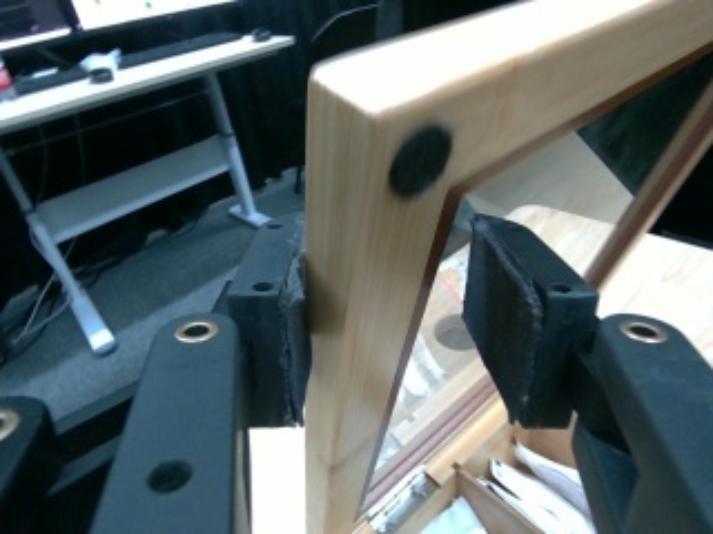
The z-distance from the camera to the spot at (674, 310) is 42.4 cm.
From the viewpoint of this photo, the spot at (417, 165) is 7.5 cm away.
Between the spot at (192, 114) and the spot at (691, 263), the one that comes first in depth is the spot at (691, 263).
Measured in 3D, the distance from the spot at (691, 263) to the spot at (192, 114) is 189.2 cm.
The picture puts the spot at (79, 301) at a depth of 167.6 cm.
